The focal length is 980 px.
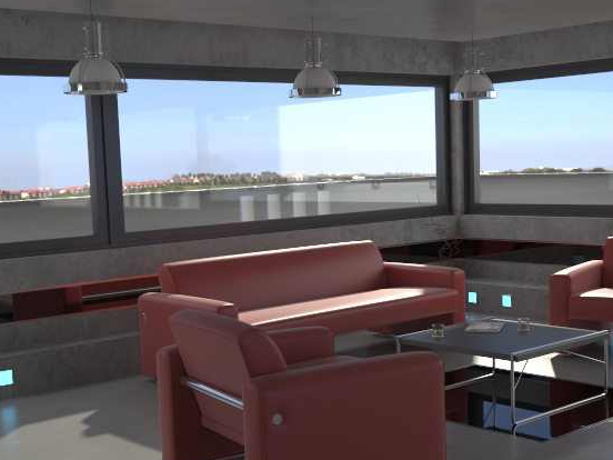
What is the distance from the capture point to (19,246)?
7481 mm

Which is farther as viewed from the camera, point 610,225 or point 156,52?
point 610,225

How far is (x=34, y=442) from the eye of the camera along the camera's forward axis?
5.82m

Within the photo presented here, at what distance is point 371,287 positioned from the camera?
28.2ft

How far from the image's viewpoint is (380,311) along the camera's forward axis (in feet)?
24.7

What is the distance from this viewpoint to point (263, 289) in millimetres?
7830

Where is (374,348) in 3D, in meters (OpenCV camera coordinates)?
(0.58, 1.01, 8.40)

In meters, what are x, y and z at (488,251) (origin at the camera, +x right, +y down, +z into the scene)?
(1.92, 0.23, 10.46)

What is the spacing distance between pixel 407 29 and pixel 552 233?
9.55ft

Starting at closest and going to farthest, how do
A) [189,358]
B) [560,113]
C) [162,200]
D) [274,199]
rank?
[189,358] → [162,200] → [274,199] → [560,113]

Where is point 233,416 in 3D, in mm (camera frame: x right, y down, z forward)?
(-356, 911, 4780)

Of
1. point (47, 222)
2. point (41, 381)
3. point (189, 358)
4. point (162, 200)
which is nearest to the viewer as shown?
point (189, 358)

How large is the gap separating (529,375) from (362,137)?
3.55 m

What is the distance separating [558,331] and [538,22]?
2.74 m

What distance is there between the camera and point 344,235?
31.6 ft

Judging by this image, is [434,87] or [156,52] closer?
[156,52]

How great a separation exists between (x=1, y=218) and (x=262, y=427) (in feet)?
13.0

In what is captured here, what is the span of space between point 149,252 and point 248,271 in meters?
0.92

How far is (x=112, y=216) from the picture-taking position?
26.2 ft

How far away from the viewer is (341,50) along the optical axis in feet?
31.2

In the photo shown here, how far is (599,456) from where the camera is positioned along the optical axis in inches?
206

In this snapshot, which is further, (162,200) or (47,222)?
(162,200)

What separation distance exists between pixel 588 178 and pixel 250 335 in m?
6.18
